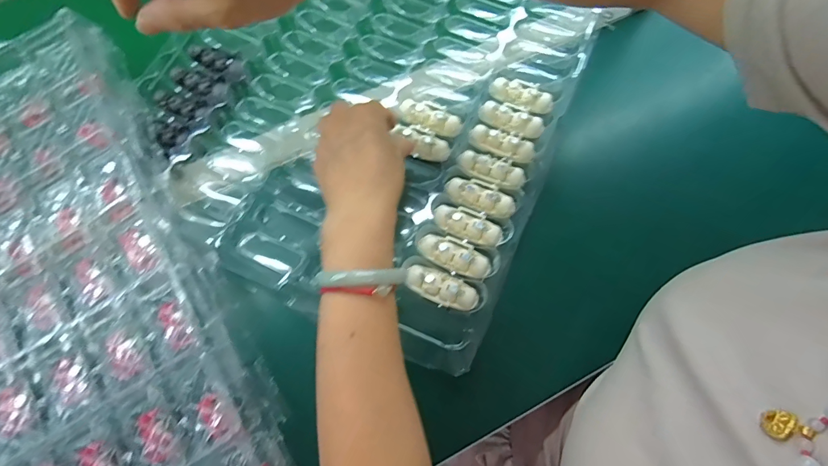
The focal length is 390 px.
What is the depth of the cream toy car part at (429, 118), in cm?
38.6
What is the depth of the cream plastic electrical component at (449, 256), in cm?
34.1
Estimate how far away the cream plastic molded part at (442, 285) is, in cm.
32.9
